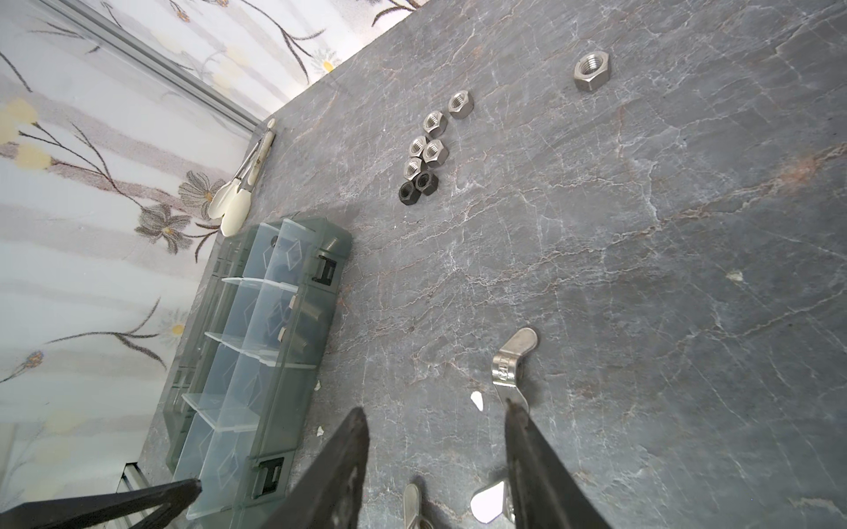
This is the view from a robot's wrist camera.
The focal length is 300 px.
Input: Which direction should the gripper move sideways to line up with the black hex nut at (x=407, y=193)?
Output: left
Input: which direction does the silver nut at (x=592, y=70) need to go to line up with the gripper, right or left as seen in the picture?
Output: left
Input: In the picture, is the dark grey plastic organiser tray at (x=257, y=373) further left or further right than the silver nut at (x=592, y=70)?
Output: left
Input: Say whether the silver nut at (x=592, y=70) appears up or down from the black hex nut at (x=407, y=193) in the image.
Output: up
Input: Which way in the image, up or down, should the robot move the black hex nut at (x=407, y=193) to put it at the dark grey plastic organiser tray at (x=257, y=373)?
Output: down
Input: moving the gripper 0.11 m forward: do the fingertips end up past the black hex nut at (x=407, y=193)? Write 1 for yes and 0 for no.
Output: 0
